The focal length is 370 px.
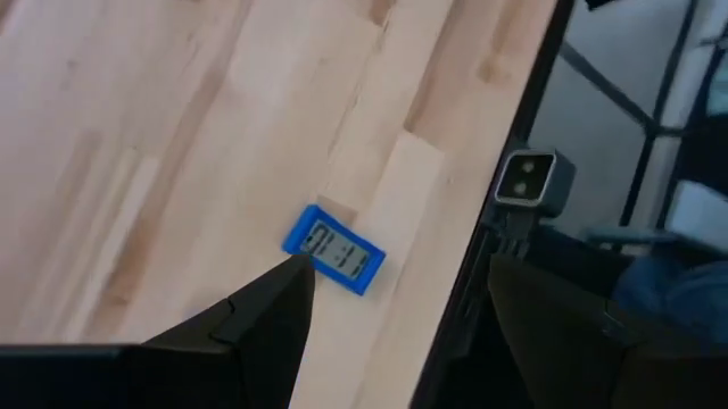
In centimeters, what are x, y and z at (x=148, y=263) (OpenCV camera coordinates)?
(-12.4, 3.1, 20.8)

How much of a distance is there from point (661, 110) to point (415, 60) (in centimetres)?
141.2

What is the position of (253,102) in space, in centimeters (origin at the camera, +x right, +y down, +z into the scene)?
(-7.0, -6.5, 22.6)

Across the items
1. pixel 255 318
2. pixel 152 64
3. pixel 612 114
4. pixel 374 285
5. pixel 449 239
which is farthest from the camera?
pixel 612 114

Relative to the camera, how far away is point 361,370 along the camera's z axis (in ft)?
0.886

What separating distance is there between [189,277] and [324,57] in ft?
0.536

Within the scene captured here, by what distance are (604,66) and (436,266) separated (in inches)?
46.60

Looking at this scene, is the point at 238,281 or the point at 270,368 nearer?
the point at 270,368

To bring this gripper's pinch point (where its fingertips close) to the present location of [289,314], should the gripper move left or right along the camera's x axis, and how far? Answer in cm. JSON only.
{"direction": "left", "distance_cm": 2.7}

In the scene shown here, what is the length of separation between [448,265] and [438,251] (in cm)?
1.5

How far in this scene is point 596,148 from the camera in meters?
1.159

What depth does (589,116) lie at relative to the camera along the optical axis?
44.77 inches

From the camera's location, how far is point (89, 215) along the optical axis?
194 millimetres

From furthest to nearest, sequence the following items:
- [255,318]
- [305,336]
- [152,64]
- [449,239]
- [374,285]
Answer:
[449,239] > [374,285] > [152,64] > [305,336] > [255,318]

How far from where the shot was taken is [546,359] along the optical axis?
0.077 meters

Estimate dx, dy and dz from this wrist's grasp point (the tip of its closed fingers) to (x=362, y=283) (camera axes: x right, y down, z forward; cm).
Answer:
(-1.3, 3.1, 13.5)

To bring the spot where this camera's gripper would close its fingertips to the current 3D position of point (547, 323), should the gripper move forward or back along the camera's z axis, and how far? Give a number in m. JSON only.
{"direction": "back", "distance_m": 0.033}

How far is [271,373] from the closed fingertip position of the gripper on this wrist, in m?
0.050

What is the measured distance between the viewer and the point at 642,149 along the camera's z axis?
1.237 metres

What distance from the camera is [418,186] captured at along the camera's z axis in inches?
11.01

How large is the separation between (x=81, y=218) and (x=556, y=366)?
8.88 inches

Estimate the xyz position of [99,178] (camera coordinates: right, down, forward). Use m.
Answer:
(-0.143, -0.016, 0.195)

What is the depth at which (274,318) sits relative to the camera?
0.071m

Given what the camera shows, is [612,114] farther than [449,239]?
Yes

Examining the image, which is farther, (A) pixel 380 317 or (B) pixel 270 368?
(A) pixel 380 317

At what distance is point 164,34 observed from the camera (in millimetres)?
204

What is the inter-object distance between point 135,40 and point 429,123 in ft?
0.635
